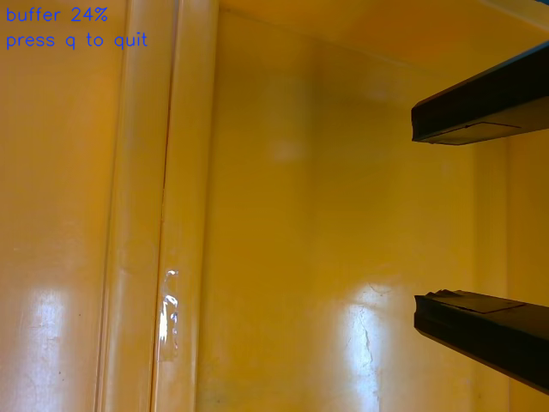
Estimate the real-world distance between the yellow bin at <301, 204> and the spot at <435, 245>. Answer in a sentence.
The distance separating the yellow bin at <301, 204> and the spot at <435, 245> is roughly 11.5 centimeters.
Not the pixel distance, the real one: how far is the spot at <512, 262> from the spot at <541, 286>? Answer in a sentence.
The Euclidean distance from the spot at <512, 262> to the spot at <541, 286> measures 2.6 centimeters.
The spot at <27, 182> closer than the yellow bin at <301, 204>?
yes
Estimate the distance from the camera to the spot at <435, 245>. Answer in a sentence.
The camera sees the spot at <435, 245> at a depth of 24.8 centimeters.
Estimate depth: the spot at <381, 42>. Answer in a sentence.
From the viewpoint of this photo, the spot at <381, 42> is 22.7 centimeters away.
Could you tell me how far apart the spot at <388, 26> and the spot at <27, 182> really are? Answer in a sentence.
The vector from the spot at <388, 26> to the spot at <27, 182> has a length of 22.2 centimeters.
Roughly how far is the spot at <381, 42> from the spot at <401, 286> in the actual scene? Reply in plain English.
Straight-line distance, the spot at <381, 42> to the spot at <401, 286>: 16.8 centimeters.
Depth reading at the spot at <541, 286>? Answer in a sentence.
The photo places the spot at <541, 286> at a depth of 26.4 centimeters.
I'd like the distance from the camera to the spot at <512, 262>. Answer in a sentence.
In camera coordinates, the spot at <512, 262> has a depth of 27.8 centimeters.
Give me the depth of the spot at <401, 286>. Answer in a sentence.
As far as I can tell, the spot at <401, 286> is 23.4 centimeters from the camera.
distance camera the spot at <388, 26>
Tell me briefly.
The spot at <388, 26> is at a depth of 21.1 centimeters.
